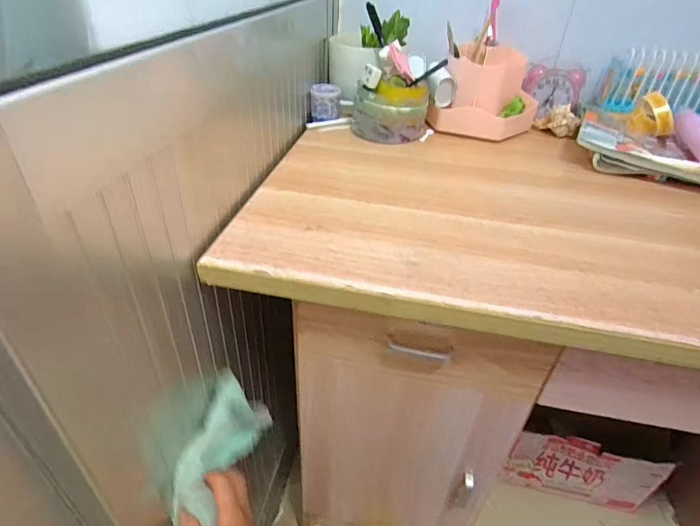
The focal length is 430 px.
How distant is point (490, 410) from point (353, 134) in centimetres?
45.3

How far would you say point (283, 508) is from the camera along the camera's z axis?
0.902 metres

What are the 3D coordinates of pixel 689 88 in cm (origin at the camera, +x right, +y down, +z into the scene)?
(57.2, -29.4, 72.3)

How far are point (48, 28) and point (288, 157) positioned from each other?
0.384 meters

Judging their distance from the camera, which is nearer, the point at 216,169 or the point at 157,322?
the point at 157,322

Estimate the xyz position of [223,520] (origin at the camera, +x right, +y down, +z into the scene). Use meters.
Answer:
(-0.123, 0.249, 0.416)

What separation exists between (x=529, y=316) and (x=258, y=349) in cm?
41.5

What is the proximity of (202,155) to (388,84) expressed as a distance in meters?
0.355

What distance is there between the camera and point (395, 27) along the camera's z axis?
2.361 ft

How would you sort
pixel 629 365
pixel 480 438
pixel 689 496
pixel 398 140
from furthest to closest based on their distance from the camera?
pixel 689 496 > pixel 398 140 > pixel 480 438 > pixel 629 365

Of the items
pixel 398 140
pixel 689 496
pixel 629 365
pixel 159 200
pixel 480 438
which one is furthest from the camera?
pixel 689 496

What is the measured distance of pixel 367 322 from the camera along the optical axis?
46.0cm

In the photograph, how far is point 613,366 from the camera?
16.49 inches

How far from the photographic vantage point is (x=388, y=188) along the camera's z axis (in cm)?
55.8

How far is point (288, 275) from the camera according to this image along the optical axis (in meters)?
0.396

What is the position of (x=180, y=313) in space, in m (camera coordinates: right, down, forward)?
(-0.159, 0.047, 0.402)

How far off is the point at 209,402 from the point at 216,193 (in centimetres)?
23.5

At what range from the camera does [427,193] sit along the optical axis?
0.545 metres

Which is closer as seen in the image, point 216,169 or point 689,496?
point 216,169

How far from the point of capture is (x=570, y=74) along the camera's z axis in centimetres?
74.6

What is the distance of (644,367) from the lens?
40.3 centimetres

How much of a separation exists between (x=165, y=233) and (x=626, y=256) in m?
0.448
